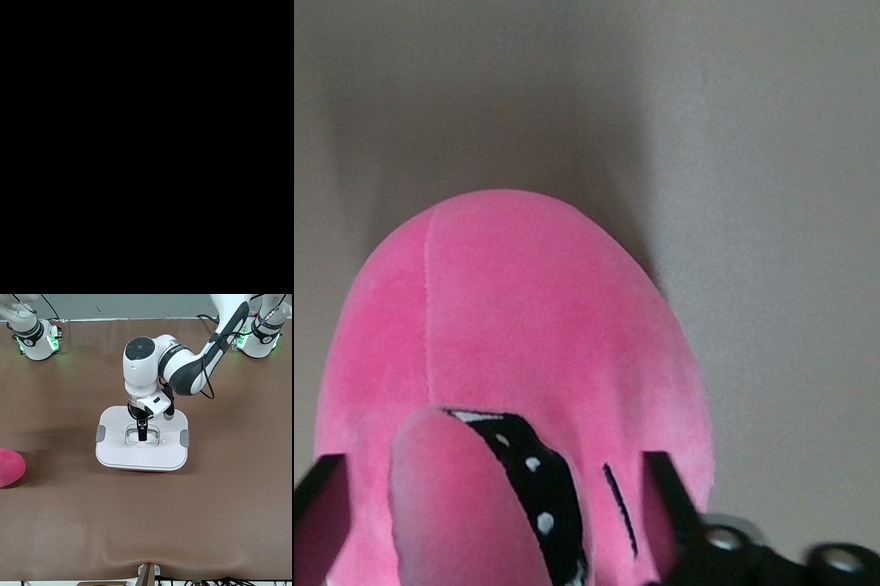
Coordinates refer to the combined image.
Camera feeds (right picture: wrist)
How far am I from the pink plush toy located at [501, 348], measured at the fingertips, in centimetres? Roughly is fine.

~3 centimetres

